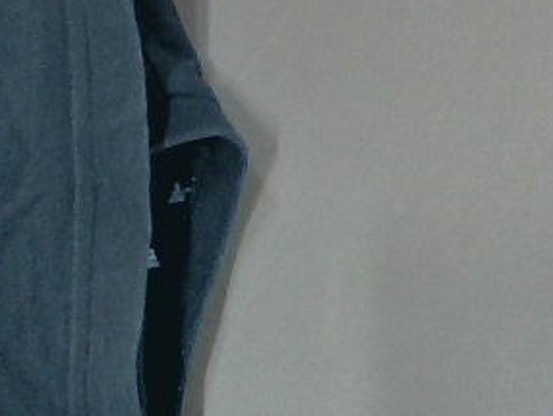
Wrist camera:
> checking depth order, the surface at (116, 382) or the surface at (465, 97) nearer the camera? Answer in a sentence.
It looks like the surface at (116, 382) is nearer.
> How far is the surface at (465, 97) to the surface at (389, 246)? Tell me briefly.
Around 57 mm.
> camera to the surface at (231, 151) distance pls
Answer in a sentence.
It's roughly 255 mm from the lens.
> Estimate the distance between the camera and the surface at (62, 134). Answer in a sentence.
It's about 246 mm away.
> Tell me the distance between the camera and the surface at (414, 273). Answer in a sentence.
I'd say 262 mm.
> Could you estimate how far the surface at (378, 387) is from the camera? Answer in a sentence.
The depth is 250 mm.
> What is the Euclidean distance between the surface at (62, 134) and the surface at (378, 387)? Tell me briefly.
Approximately 111 mm.
